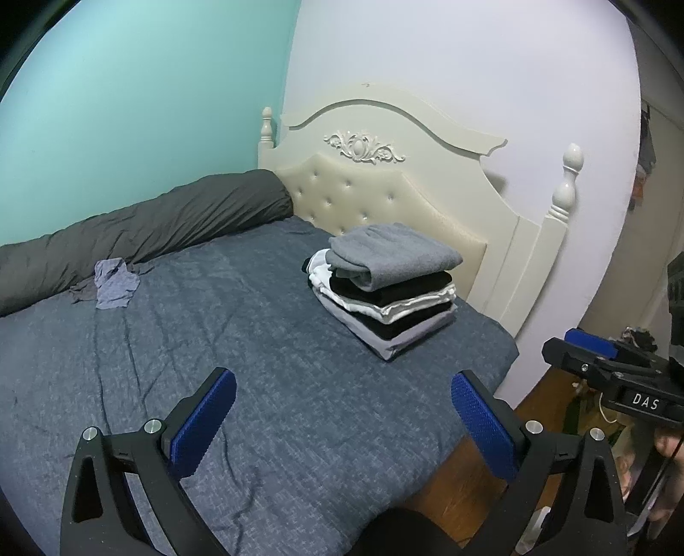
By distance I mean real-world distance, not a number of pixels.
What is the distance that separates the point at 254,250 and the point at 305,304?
1.253ft

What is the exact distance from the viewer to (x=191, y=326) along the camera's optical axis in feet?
2.01

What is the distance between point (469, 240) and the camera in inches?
26.54

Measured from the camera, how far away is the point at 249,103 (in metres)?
1.04

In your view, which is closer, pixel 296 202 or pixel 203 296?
pixel 203 296

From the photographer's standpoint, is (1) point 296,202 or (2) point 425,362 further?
(1) point 296,202

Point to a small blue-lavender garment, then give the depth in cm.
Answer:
[113, 285], 66.0 cm

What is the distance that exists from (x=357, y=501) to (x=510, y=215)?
0.71 metres

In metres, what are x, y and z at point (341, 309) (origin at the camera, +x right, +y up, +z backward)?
(0.001, -0.032, -0.651)

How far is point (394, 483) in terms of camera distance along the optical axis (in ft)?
1.10

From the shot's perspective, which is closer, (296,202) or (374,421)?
(374,421)

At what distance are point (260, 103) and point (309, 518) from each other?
1603 mm

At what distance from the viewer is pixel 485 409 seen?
0.08 meters

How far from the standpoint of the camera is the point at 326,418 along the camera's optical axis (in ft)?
1.47

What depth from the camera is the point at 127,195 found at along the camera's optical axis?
34.63 inches

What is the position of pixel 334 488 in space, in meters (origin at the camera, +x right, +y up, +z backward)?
(-0.010, -0.294, -0.330)

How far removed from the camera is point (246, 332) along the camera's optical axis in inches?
24.68

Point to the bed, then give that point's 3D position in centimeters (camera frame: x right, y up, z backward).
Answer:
[257, 342], at (-20.0, -11.0, -60.4)

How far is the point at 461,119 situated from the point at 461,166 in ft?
0.64
